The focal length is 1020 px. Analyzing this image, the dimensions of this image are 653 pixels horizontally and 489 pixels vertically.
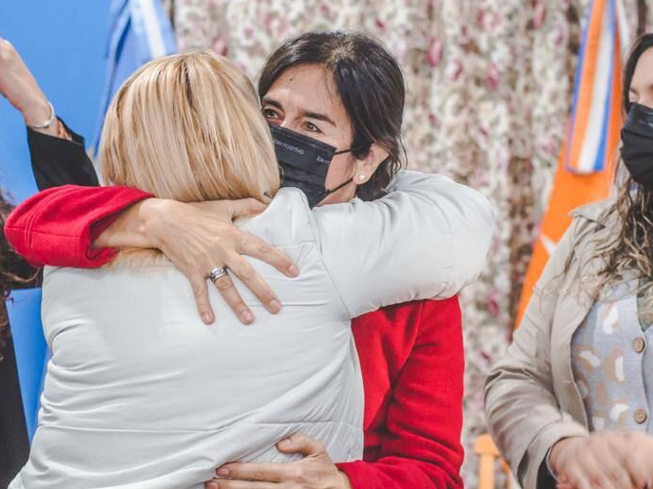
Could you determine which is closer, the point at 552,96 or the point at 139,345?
the point at 139,345

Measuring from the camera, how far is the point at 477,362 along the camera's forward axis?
3732 millimetres

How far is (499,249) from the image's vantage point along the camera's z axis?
3726mm

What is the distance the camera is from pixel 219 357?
1198 mm

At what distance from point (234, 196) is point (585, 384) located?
792 mm

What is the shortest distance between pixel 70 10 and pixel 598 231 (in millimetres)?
2534

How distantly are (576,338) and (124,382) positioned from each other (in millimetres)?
885

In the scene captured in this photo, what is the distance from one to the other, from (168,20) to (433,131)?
41.4 inches

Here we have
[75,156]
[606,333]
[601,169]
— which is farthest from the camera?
[601,169]

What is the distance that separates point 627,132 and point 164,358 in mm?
1012

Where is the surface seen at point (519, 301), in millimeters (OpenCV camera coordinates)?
(704, 208, 3768)

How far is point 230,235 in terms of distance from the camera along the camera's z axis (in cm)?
125

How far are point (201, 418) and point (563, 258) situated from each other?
93 cm

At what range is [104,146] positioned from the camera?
1358 mm

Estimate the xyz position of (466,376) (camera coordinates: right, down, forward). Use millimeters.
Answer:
(506, 478, 3737)

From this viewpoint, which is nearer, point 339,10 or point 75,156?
point 75,156

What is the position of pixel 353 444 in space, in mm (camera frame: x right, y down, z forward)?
(35, 264, 1355)

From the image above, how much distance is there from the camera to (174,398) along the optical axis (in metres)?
1.19

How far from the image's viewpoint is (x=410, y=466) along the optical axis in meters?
1.46

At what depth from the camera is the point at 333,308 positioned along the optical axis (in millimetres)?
1253

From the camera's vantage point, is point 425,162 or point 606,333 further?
point 425,162

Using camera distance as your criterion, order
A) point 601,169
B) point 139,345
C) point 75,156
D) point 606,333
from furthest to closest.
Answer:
point 601,169, point 75,156, point 606,333, point 139,345

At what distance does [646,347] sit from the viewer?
1.69m
